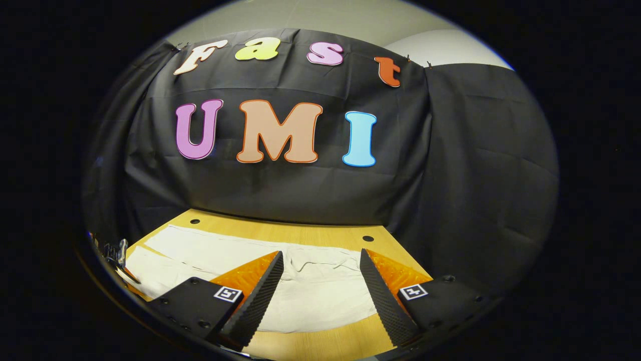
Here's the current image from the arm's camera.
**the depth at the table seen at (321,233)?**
That's 72.3 centimeters.

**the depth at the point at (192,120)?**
That's 54.3 centimeters.

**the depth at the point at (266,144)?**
That's 66.1 centimeters.

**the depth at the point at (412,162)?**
That's 83.6 centimeters.

